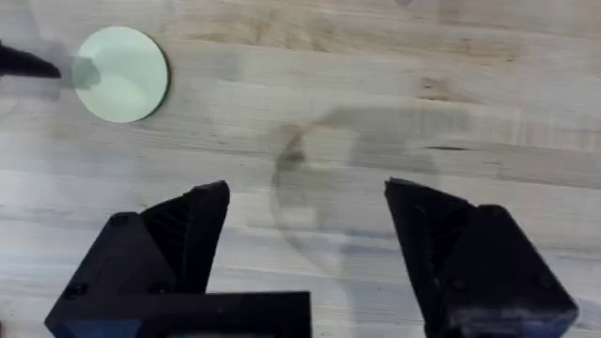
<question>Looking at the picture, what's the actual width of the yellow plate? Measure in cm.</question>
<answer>Around 12.1 cm</answer>
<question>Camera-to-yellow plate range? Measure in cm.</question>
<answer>Around 42.2 cm</answer>
